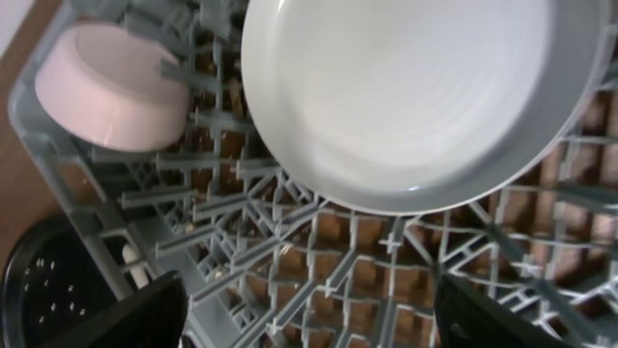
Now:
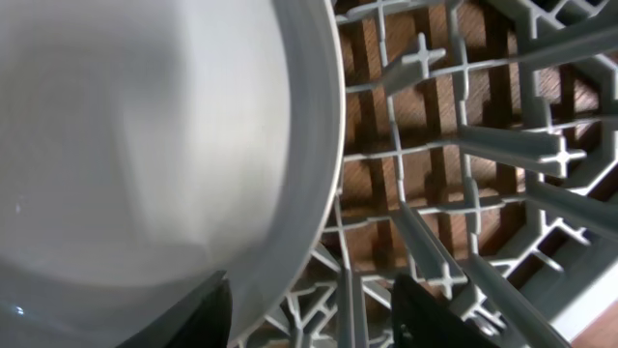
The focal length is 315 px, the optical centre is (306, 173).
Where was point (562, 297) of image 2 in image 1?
out of view
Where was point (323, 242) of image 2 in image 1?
[479, 199]
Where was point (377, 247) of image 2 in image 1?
[522, 216]
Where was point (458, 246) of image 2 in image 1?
[599, 234]
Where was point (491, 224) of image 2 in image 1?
out of view
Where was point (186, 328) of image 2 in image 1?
on the gripper
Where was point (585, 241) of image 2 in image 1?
out of view
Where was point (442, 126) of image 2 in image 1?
[612, 131]
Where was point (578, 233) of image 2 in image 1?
out of view
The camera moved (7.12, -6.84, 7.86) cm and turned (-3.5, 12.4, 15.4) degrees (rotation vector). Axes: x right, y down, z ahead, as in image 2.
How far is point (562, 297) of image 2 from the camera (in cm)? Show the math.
Same point in image 1: out of view, so can't triangulate
Depth ~ 17.9 cm
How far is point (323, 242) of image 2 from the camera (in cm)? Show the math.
Same point in image 1: (479, 199)
Lens distortion: small
Corrected for the turn = (479, 199) rotated by (3.5, -12.4, -15.4) degrees = (398, 144)
Parallax in y = 144 - 242 = -98 px
Pixels from centre = 144 - 173 = -29 px
Depth = (focal length * move down - pixels from centre * move ahead) / parallax = (315 * (-6.84) - (-29) * 7.86) / (-98) = (-2154.6 - (-227.94)) / (-98) = -1926.66 / (-98) = 19.7 cm
